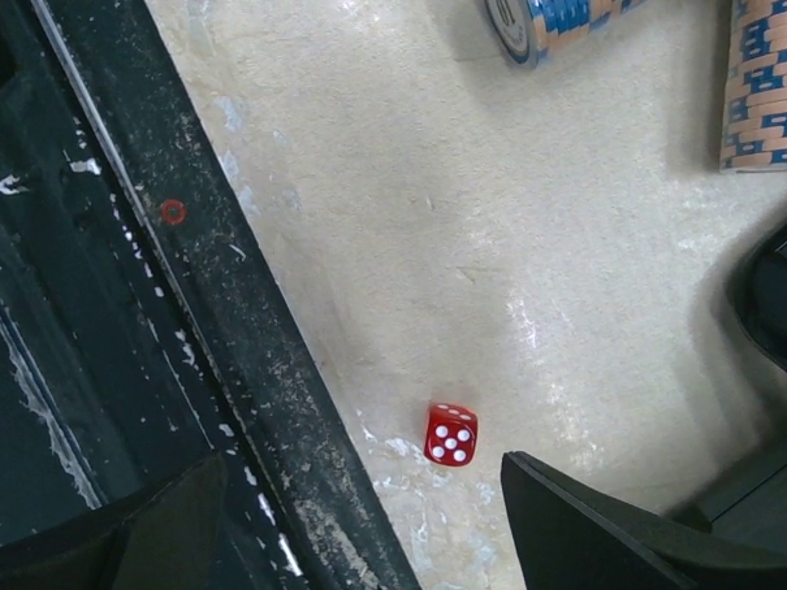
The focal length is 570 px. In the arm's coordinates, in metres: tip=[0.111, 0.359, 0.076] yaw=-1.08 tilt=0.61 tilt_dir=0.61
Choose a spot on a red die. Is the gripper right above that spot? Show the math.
Red die: at (452, 423)
Going straight down, the gripper lands at: (378, 391)
Offset right in the image: about 0.026 m
Offset up in the image: about -0.007 m
Image right, in the arm's axes = (cos(yaw), sin(yaw)) = (cos(-1.08), sin(-1.08)) = (0.471, -0.882)
Image up, in the arm's axes = (-sin(yaw), cos(yaw)) = (0.882, 0.471)
Move = offset right * image right + offset up * image up = 0.026 * (0.471, -0.882) + (-0.007) * (0.882, 0.471) = (0.006, -0.026) m
Target = tip + move = (0.111, 0.359) + (0.006, -0.026) = (0.117, 0.333) m
Length of the move = sqrt(0.006^2 + (-0.026)^2) = 0.027 m
Lined up (within 0.02 m)? 0.027 >= 0.02, so no
